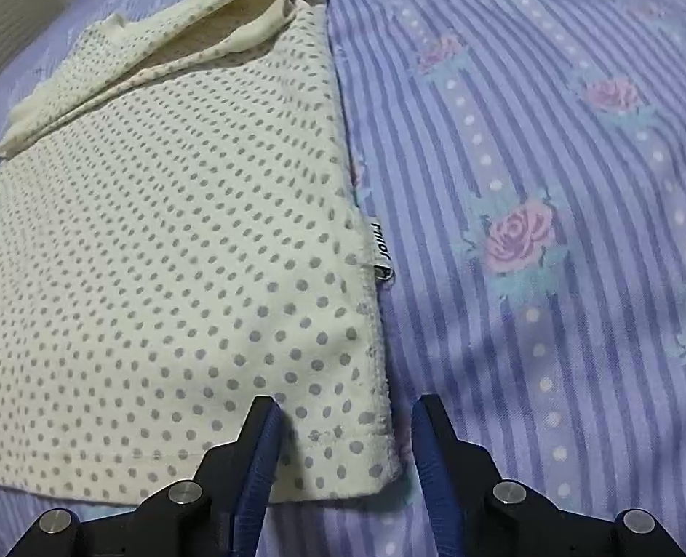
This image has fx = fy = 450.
- checking depth order, the point at (109,108) or the point at (275,122) nearer the camera? Use a full sentence.
- The point at (109,108) and the point at (275,122) differ in depth, and the closer of them is the point at (275,122).
- checking depth order, the point at (475,371) or the point at (218,61) nearer the camera? Use a full sentence.
- The point at (475,371) and the point at (218,61) differ in depth, and the closer of them is the point at (475,371).
- checking depth order, the point at (393,111) or the point at (351,306) nearer the camera? Use a full sentence.
- The point at (393,111) and the point at (351,306) differ in depth, and the closer of them is the point at (351,306).
- Work out how far the point at (648,99) is from the camera's viewpoint. Use a full sentence.
- The camera is separated from the point at (648,99) by 10.9 centimetres.
- I want to know how far the point at (218,61) is from the point at (109,108). Use a full sentence.
- The estimated distance from the point at (109,108) to the point at (218,61) is 7.3 centimetres.
